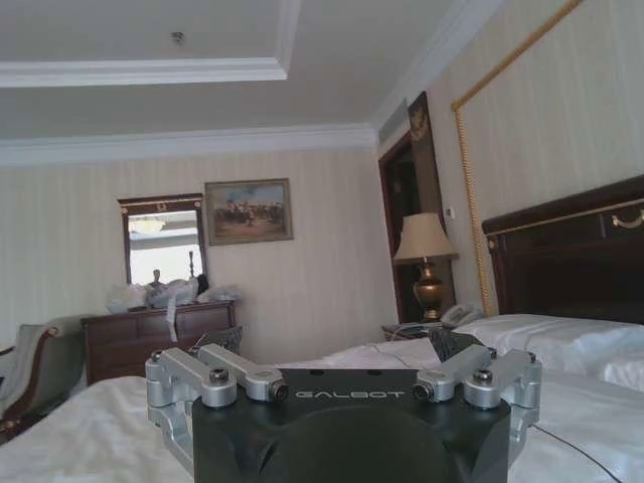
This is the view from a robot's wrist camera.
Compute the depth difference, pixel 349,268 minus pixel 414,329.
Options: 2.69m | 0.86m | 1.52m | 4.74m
1.52m
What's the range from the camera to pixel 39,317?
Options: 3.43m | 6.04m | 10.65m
3.43m
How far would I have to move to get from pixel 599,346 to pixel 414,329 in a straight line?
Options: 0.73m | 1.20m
1.20m
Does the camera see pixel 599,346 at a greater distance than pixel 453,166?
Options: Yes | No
No
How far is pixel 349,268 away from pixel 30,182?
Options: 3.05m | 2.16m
3.05m
